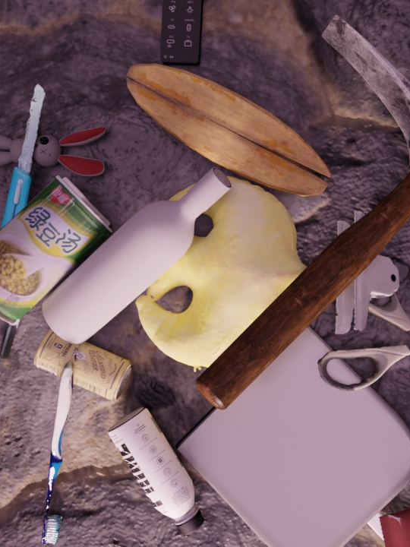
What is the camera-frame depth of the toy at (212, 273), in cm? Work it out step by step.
Edges: (282, 204), (165, 355)
Physical size parallel to the image plane ≈ 16.3 cm
Size in the image = √((282 - 165)² + (355 - 204)²) = 191 px
Focal length ≈ 700 px
Depth = focal length × physical size / size in the image = 700 × 16.3 / 191 = 59.7 cm
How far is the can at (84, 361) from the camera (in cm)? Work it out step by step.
Edges: (39, 345), (127, 384)
Physical size parallel to the image plane ≈ 8.6 cm
Size in the image = √((127 - 39)² + (384 - 345)²) = 96 px
Depth = focal length × physical size / size in the image = 700 × 8.6 / 96 = 62.7 cm
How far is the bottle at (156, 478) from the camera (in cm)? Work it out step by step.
Edges: (124, 416), (195, 530)
Physical size parallel to the image plane ≈ 11.9 cm
Size in the image = √((195 - 124)² + (530 - 416)²) = 134 px
Depth = focal length × physical size / size in the image = 700 × 11.9 / 134 = 62.2 cm
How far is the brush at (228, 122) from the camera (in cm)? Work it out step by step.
Edges: (127, 73), (327, 185)
Physical size parallel to the image plane ≈ 19.7 cm
Size in the image = √((327 - 127)² + (185 - 73)²) = 229 px
Depth = focal length × physical size / size in the image = 700 × 19.7 / 229 = 60.2 cm
